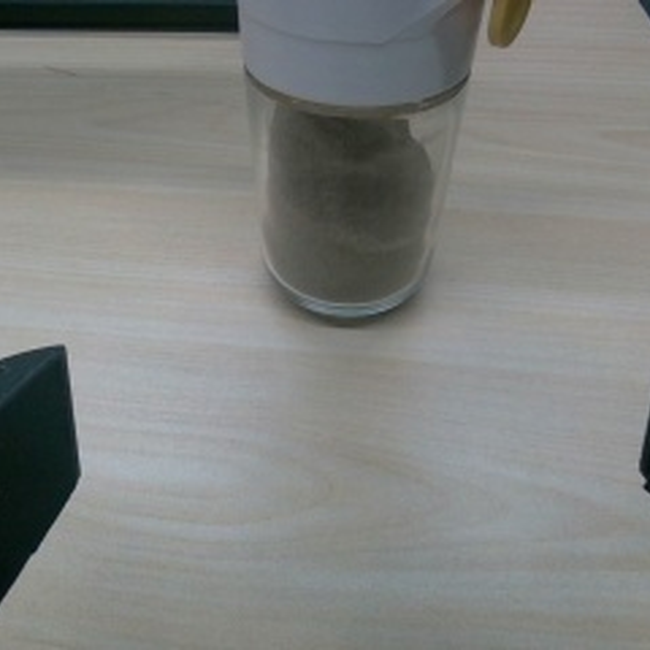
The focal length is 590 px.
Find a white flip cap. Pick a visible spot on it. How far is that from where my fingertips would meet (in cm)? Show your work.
Where the fingertips would meet: at (348, 359), depth ≈ 11.2 cm
White flip cap: at (345, 52), depth ≈ 12.0 cm
Forward = object depth - fingertip depth = 12.0 - 11.2 = 0.8 cm
Right of the fingertips ≈ 0.0 cm
Down from the fingertips ≈ -6.2 cm
Distance = √(forward² + right² + down²) = √(0.8² + 0.0² + (-6.2)²) = 6.3 cm
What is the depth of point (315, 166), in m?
0.14
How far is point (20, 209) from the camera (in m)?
0.23
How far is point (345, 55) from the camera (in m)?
0.12
